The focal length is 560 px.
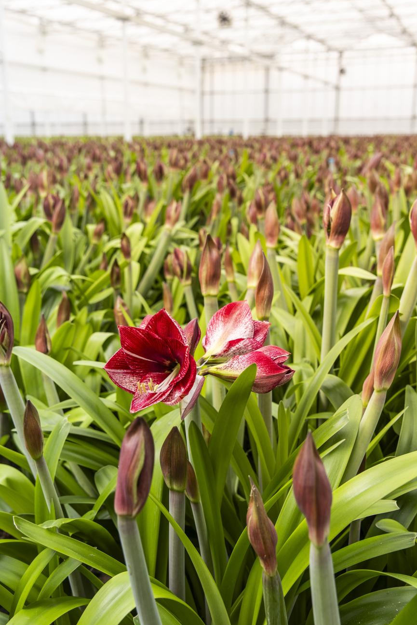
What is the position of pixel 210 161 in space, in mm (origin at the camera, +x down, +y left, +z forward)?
(-1361, -17, 5044)

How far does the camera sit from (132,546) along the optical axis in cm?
47

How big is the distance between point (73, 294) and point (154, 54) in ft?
119

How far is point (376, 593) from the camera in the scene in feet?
2.71

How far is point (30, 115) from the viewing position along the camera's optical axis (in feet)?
95.3

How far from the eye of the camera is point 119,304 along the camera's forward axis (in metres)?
1.39

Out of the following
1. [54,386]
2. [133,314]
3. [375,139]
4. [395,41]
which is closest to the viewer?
[54,386]

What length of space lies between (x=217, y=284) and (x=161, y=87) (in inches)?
1482

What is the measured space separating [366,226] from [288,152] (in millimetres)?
4020

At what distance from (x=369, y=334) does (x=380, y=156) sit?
2.00 m

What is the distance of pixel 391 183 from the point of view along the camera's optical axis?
3256mm

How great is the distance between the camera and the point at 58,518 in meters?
0.92

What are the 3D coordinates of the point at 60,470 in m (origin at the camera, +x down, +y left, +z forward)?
(0.33, 0.31, 1.17)

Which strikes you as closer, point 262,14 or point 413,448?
point 413,448

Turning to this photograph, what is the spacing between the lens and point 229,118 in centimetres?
3924

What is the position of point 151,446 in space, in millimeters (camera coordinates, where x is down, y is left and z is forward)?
(107, 46, 454)

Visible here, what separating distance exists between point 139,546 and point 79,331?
1264 millimetres

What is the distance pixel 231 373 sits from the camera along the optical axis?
68cm

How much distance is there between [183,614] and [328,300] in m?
0.61

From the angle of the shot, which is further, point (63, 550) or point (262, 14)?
point (262, 14)

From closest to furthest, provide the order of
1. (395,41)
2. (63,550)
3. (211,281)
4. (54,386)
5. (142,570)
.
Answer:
(142,570)
(63,550)
(211,281)
(54,386)
(395,41)

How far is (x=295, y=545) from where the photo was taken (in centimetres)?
74
